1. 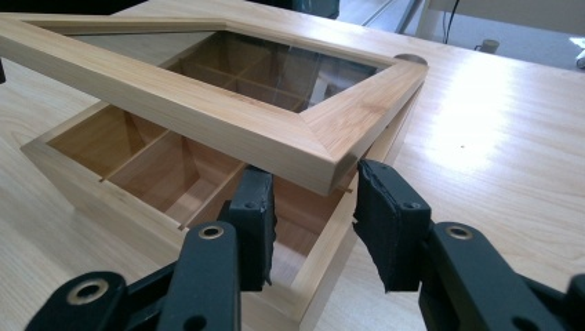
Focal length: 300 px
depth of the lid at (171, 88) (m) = 0.109
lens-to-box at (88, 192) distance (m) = 0.185
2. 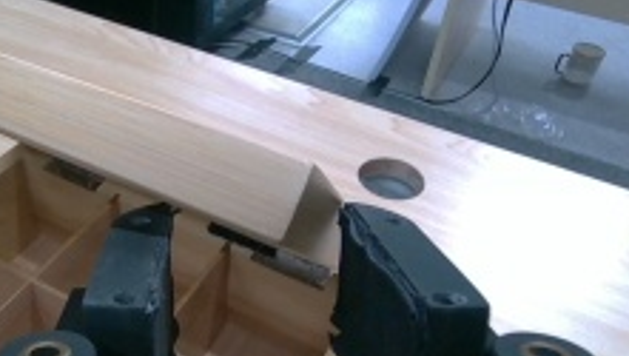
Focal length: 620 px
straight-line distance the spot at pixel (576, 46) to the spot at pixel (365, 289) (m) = 2.076
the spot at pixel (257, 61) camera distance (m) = 1.894
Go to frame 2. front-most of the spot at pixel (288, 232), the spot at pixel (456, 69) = spot at pixel (288, 232)
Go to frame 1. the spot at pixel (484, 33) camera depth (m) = 1.999
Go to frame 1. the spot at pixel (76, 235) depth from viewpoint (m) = 0.247
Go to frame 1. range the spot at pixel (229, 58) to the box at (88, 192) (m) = 0.199
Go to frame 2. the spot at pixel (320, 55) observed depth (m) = 1.968
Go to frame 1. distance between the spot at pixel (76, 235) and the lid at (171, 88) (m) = 0.211
